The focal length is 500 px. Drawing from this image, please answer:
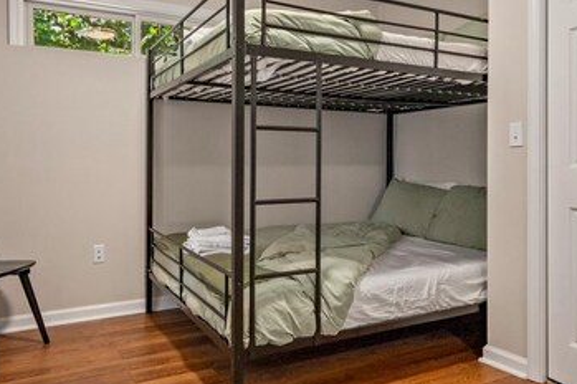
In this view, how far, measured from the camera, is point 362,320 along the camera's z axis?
2.32 m

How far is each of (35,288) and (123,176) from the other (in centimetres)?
84

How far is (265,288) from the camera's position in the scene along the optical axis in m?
2.11

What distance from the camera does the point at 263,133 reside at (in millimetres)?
3581

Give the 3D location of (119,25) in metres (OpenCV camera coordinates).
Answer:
(-1.13, -1.12, 3.27)

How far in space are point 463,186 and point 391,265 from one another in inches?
41.4

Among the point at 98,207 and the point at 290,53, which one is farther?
the point at 98,207

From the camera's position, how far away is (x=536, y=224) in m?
2.31

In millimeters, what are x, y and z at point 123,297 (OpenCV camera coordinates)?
(-1079, 679, 3263)

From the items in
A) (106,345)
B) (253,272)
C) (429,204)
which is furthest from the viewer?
(429,204)

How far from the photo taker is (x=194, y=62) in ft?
8.31

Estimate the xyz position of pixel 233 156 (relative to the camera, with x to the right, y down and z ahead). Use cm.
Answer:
(-22, -14, 194)

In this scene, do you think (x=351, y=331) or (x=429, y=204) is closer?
(x=351, y=331)

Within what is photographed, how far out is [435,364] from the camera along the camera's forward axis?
2.54 m

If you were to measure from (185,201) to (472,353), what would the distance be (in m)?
1.98

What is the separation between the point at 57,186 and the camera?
303 cm

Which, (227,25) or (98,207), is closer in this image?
(227,25)

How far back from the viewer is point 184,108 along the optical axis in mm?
3352

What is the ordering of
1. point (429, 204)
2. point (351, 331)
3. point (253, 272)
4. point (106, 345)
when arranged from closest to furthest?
point (253, 272) → point (351, 331) → point (106, 345) → point (429, 204)

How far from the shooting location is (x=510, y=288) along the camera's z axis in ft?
8.11

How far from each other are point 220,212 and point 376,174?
136 centimetres

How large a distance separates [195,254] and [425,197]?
1832mm

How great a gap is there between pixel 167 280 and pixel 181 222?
61cm
